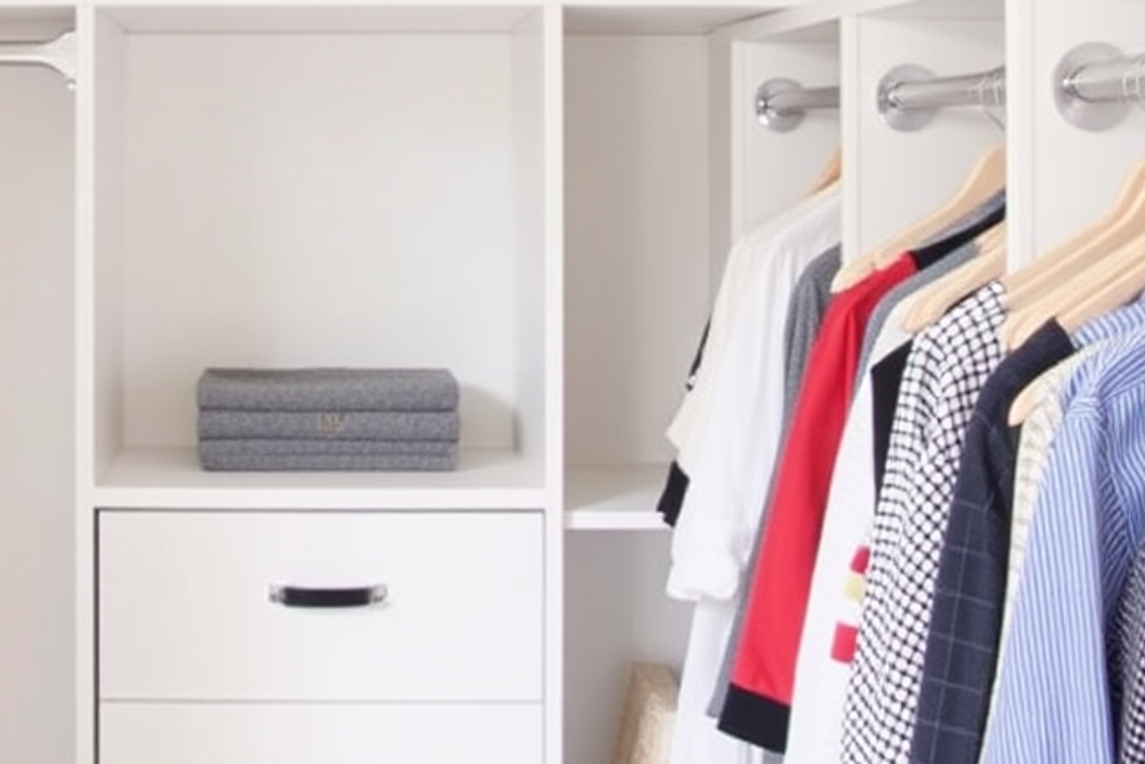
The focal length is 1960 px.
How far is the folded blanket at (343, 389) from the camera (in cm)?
266.6
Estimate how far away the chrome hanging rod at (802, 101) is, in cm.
261.1
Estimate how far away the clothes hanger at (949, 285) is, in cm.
175.3
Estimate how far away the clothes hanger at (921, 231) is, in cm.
194.9
